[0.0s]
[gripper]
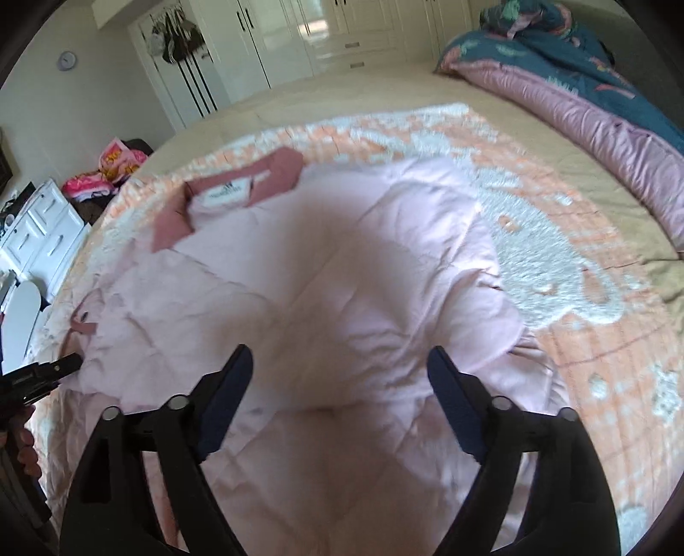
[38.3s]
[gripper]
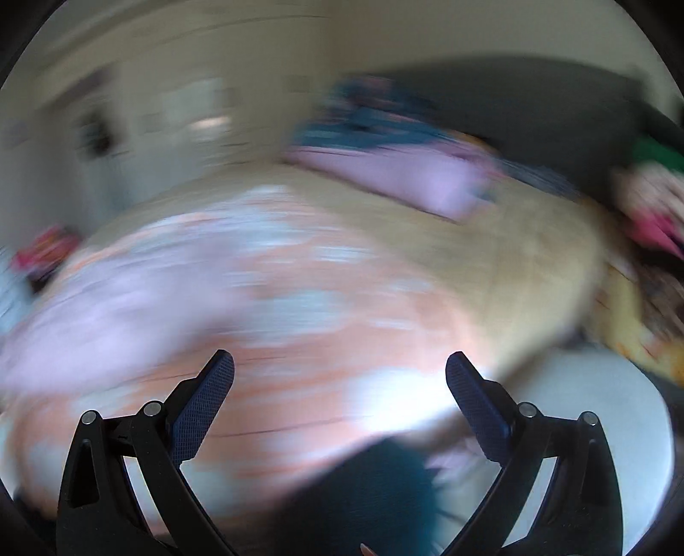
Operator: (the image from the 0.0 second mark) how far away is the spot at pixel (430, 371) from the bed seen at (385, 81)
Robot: Approximately 100.8 centimetres.
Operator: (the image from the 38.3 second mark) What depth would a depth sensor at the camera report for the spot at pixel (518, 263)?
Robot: Approximately 34.1 centimetres.
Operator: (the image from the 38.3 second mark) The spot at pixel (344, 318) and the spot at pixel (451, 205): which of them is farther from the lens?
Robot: The spot at pixel (451, 205).
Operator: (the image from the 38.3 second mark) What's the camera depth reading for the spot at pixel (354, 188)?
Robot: Approximately 74.5 centimetres.
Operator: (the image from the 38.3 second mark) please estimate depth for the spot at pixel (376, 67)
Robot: Approximately 170.0 centimetres.
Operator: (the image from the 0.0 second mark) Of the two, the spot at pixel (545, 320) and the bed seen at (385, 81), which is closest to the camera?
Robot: The spot at pixel (545, 320).
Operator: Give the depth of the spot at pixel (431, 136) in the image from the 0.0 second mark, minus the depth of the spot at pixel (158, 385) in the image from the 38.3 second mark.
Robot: 12.7 centimetres.
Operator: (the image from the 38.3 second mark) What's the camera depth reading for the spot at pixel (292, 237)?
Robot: Approximately 49.3 centimetres.
